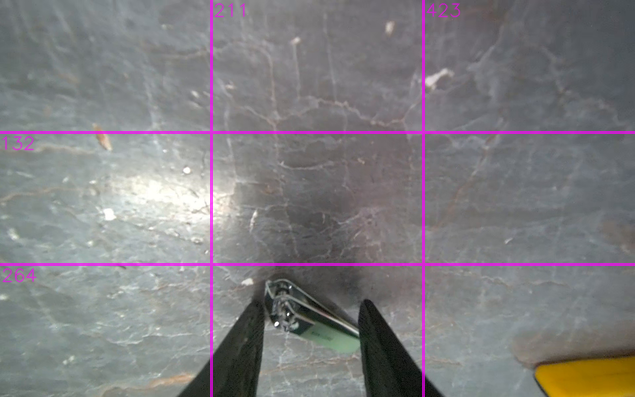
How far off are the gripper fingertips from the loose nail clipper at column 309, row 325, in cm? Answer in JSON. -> {"estimate_cm": 0.3}
